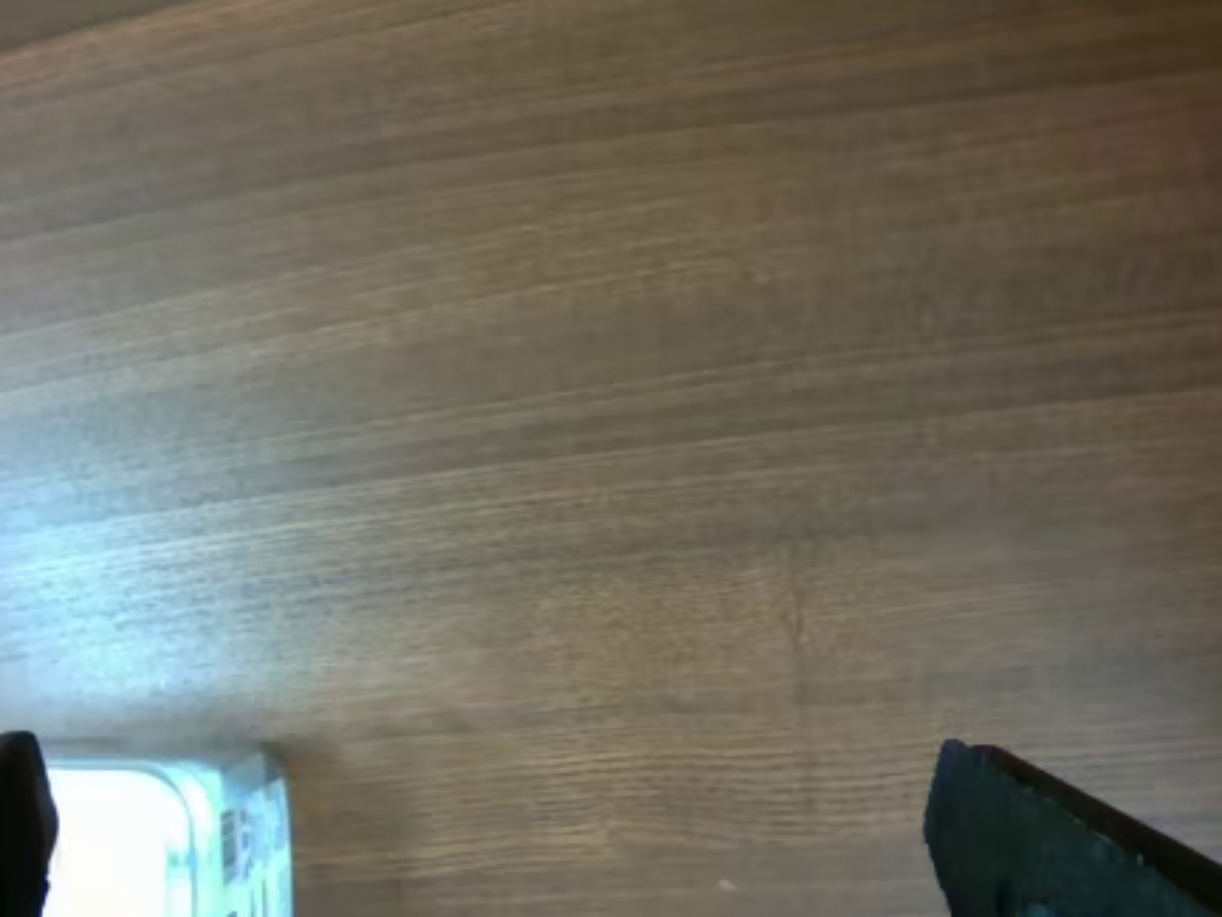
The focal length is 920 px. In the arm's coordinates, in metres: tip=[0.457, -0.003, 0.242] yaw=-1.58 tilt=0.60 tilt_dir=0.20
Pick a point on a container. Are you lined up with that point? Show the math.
Container: pixel (156, 845)
Where the gripper would land if lowered straight down: (614, 646)
Gap right in the picture ≈ -0.157 m
Gap up in the picture ≈ -0.067 m
Picture right, in the arm's axes = (cos(yaw), sin(yaw)) = (cos(-1.58), sin(-1.58)) = (-0.009, -1.000)
Picture up, in the arm's axes = (-sin(yaw), cos(yaw)) = (1.000, -0.009)
Move = gap right × picture right + gap up × picture up = -0.157 × (-0.009, -1.000) + (-0.067) × (1.000, -0.009) = (-0.066, 0.158) m
New position = tip + move = (0.457, -0.003) + (-0.066, 0.158) = (0.391, 0.155) m
Length of the move = √((-0.066)² + 0.158²) = 0.171 m
Lined up (within 0.02 m)? 0.171 ≥ 0.02, so no
